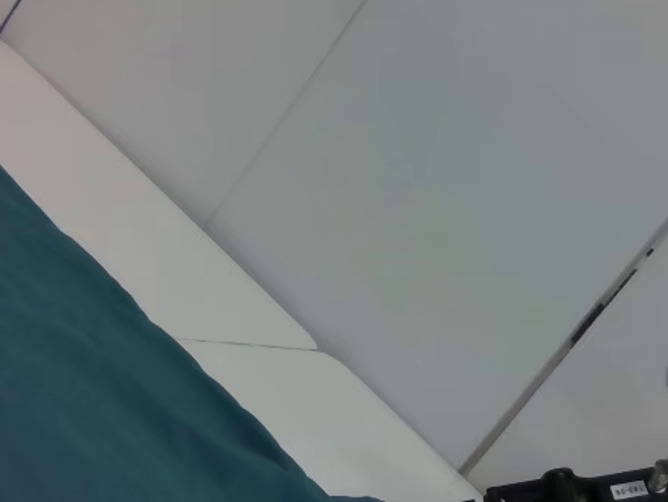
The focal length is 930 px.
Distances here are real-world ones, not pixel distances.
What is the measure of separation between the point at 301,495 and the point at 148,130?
1.910 ft

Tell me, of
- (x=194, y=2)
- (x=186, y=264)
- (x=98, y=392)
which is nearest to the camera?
(x=98, y=392)

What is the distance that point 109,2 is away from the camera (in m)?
1.062

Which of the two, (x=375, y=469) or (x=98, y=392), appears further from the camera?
(x=375, y=469)

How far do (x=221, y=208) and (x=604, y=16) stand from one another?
42.4 cm

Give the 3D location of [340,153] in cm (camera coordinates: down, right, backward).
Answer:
(-9.8, 0.7, -92.8)

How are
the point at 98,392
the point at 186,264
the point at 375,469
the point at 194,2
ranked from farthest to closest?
1. the point at 194,2
2. the point at 186,264
3. the point at 375,469
4. the point at 98,392

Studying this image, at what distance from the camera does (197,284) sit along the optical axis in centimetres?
82.1

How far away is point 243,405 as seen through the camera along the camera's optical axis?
0.655m

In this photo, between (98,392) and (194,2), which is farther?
(194,2)

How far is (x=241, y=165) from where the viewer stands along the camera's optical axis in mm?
979

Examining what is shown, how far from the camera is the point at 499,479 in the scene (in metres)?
0.837

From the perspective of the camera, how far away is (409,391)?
881 mm

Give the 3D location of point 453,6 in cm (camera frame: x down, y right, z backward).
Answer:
(-23.1, 11.3, -88.4)

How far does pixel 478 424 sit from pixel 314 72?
1.265 feet

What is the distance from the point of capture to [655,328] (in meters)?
0.790

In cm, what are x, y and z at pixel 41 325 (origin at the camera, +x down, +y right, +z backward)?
(4.4, -17.3, -55.4)

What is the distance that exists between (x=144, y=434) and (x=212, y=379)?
0.117 metres

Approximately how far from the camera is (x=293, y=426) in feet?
2.250

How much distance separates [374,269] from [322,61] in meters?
0.219

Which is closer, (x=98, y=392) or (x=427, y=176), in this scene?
(x=98, y=392)

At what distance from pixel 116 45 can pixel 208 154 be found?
179mm

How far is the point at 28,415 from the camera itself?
461 millimetres
